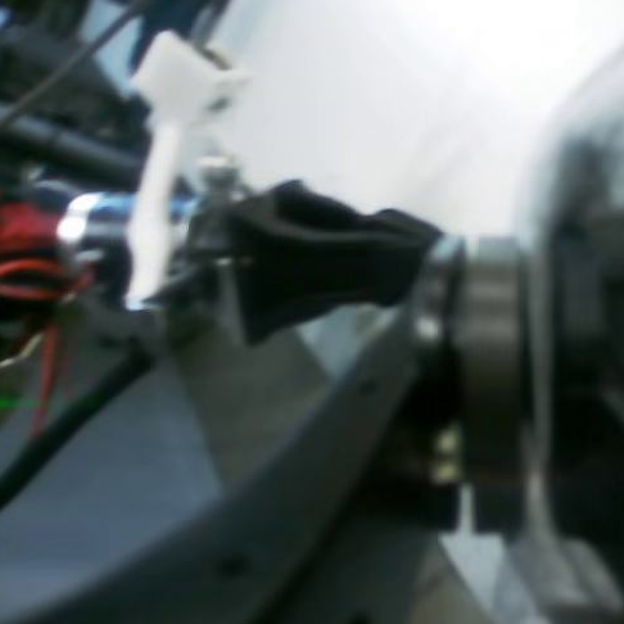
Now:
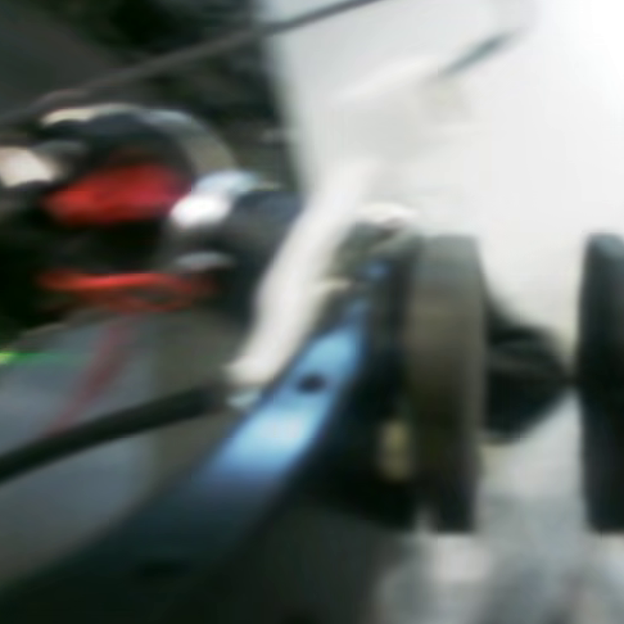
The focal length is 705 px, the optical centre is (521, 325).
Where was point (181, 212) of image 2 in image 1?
[64, 229]
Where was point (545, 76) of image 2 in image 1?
[363, 52]
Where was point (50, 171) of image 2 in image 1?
out of view
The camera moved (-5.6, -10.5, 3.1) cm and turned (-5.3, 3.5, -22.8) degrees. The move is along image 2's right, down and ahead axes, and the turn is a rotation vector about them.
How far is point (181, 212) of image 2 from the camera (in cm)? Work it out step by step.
Match in image 1: (64, 229)
Lens distortion: small
With the camera's turn undone = (64, 229) rotated by (5.3, -3.5, 22.8) degrees = (79, -34)
Parallax in y = -34 - 212 = -246 px
Pixels from centre = -34 - 325 = -359 px
Depth = (focal length * move down - pixels from centre * move ahead) / parallax = (705 * (-10.5) - (-359) * 3.1) / (-246) = (-7402.5 - (-1112.9)) / (-246) = -6289.6 / (-246) = 25.6 cm
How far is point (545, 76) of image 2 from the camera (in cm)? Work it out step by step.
Match in image 1: (363, 52)
Lens distortion: small
With the camera's turn undone = (363, 52) rotated by (5.3, -3.5, 22.8) degrees = (449, -80)
Parallax in y = -80 - 76 = -156 px
Pixels from centre = -80 - 325 = -405 px
Depth = (focal length * move down - pixels from centre * move ahead) / parallax = (705 * (-10.5) - (-405) * 3.1) / (-156) = (-7402.5 - (-1255.5)) / (-156) = -6147 / (-156) = 39.4 cm
